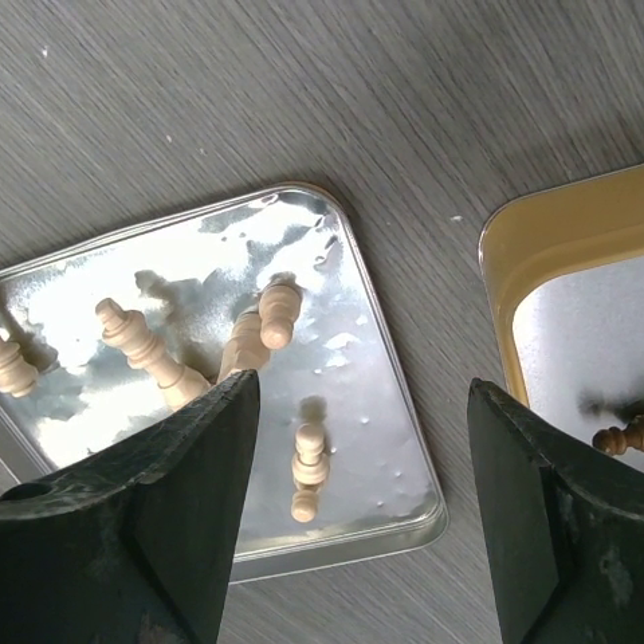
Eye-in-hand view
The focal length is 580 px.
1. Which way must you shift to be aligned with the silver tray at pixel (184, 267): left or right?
Left.
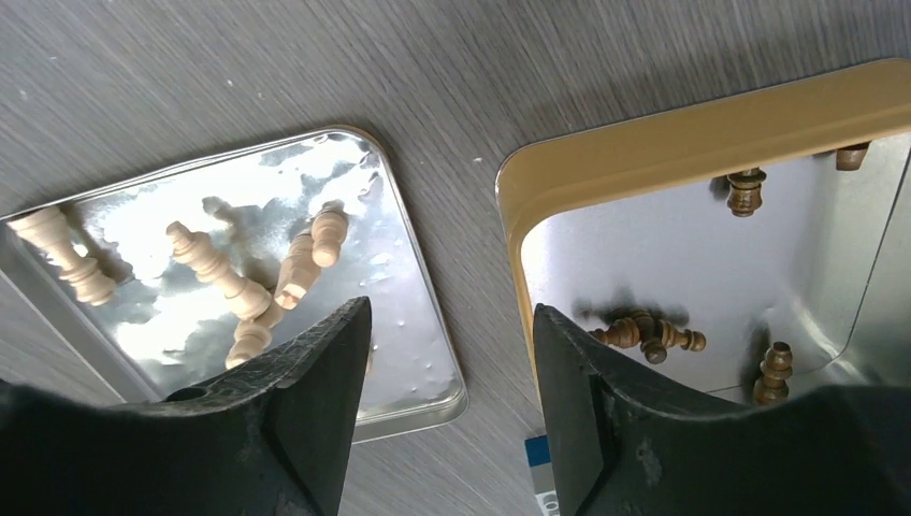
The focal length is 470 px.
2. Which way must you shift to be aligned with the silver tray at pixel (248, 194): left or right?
Left.
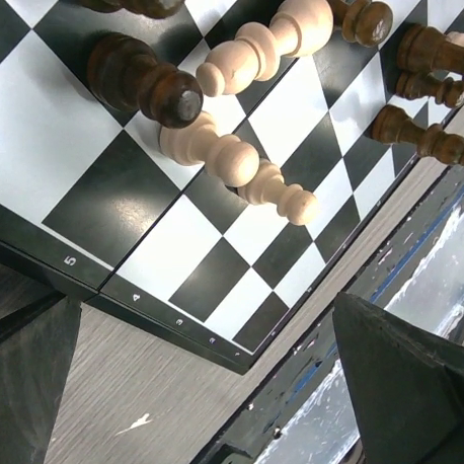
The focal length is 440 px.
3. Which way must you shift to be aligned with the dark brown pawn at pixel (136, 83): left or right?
Left.
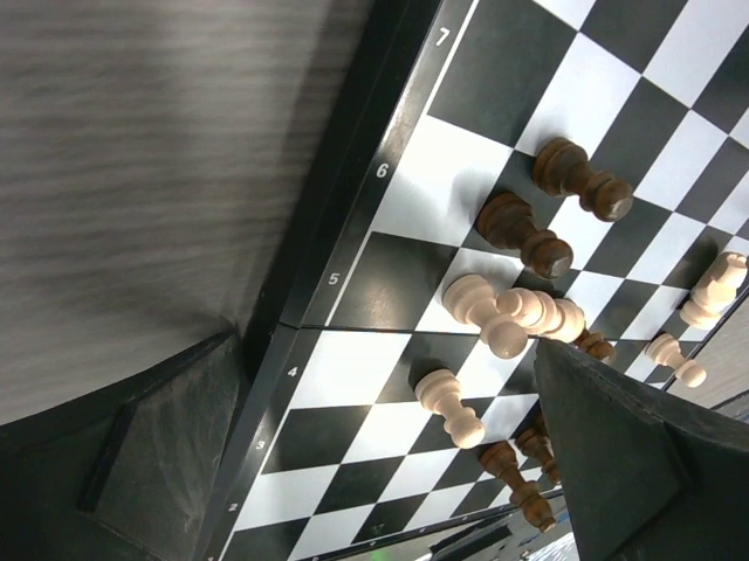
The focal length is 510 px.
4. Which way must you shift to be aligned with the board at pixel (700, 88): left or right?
Right.
